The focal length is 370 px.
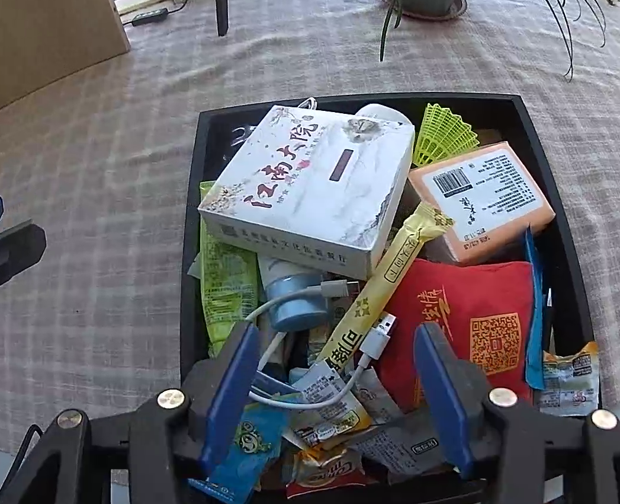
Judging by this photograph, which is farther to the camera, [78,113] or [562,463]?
[78,113]

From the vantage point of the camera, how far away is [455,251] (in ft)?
0.799

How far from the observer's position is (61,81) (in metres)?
0.450

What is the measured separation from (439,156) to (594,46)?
0.447 metres

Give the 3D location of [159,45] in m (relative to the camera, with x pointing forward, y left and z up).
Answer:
(0.442, 0.228, 0.297)

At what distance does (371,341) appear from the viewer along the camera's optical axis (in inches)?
8.25

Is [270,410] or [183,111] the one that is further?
[183,111]

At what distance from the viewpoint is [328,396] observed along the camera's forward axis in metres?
0.217

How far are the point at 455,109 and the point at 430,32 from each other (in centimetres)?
17.7

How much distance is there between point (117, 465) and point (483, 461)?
3.30 inches

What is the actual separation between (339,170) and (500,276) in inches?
5.00

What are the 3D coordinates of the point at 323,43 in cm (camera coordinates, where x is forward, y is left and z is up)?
(40.9, -1.4, 26.3)

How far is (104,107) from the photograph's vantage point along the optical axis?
1.349 feet

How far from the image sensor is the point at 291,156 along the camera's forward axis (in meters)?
0.248

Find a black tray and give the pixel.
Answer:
[190, 218]

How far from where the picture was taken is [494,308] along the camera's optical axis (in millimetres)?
201

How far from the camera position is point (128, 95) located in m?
0.412

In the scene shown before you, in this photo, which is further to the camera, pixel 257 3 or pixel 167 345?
pixel 257 3
